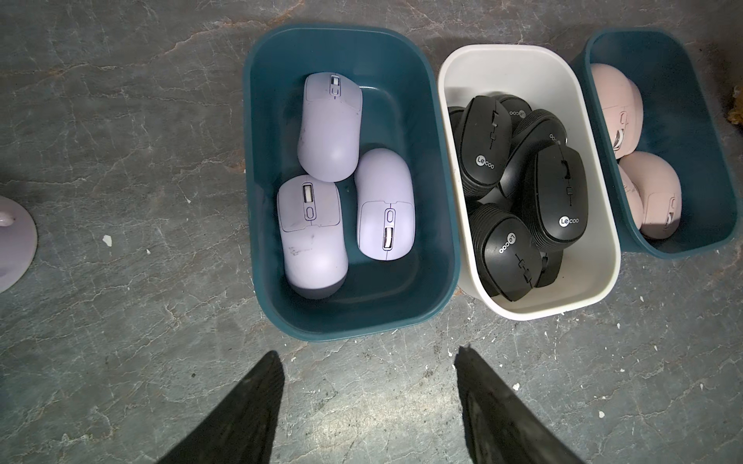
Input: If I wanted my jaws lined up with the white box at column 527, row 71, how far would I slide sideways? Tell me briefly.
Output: For the white box: 17.4 cm right.
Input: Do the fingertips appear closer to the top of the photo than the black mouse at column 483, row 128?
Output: No.
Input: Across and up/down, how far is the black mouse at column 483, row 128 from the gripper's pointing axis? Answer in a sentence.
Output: Move 10.9 cm right and 5.0 cm up.
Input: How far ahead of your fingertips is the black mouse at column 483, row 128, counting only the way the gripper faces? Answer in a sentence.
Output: The black mouse at column 483, row 128 is 19.9 cm ahead.
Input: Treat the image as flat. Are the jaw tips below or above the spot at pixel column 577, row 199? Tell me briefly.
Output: The jaw tips appear below the spot at pixel column 577, row 199 in the image.
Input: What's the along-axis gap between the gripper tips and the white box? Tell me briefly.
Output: 26.4 cm in the pointing direction.
